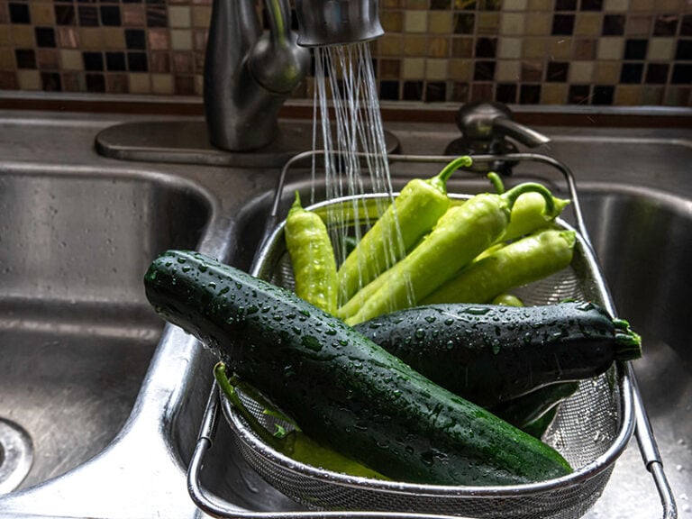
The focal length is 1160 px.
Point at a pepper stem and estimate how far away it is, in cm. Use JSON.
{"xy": [243, 409], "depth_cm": 59.6}
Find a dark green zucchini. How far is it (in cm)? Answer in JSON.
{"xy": [342, 380], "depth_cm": 57.4}
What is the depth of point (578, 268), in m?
0.73
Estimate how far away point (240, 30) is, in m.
0.88
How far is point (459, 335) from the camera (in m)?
0.61
